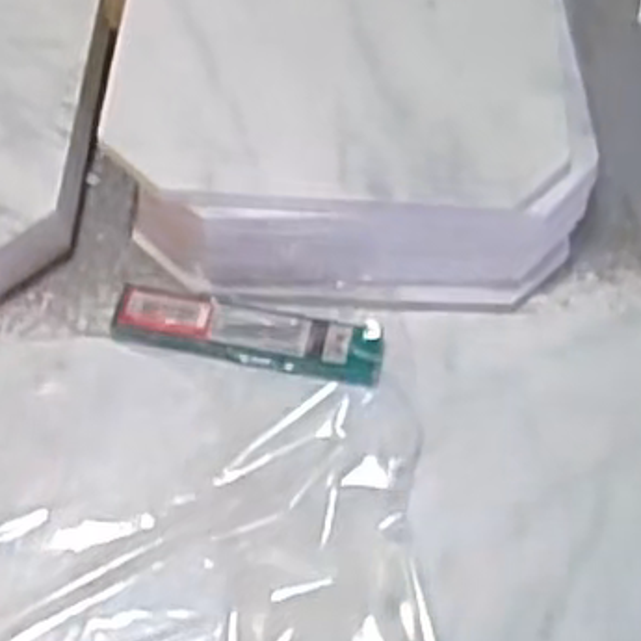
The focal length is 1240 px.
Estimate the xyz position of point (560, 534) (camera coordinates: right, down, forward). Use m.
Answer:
(0.093, 0.083, 0.493)

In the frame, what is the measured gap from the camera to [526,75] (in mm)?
540

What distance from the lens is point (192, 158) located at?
0.51 m

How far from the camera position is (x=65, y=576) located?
481 millimetres

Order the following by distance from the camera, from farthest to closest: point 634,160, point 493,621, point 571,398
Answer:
1. point 634,160
2. point 571,398
3. point 493,621

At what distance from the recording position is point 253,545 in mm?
486

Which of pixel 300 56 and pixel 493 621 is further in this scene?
pixel 300 56

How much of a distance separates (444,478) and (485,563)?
37mm

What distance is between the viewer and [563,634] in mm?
473

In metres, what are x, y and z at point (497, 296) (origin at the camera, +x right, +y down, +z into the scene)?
(0.078, -0.011, 0.551)

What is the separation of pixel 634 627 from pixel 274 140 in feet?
0.78

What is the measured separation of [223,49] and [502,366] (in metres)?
0.19

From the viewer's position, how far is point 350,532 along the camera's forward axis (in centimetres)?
48.7

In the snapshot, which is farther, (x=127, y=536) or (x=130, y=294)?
(x=130, y=294)

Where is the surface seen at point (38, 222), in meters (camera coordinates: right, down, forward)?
(-0.123, -0.043, 0.537)

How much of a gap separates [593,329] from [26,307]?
0.826 ft

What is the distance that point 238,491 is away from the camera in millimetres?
495

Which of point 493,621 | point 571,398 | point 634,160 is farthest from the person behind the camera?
point 634,160

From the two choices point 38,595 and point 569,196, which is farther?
point 569,196

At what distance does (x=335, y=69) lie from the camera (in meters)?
0.54

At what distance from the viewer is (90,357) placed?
52.9 cm

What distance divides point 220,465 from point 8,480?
8.4 cm

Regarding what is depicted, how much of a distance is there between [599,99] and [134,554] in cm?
31.9
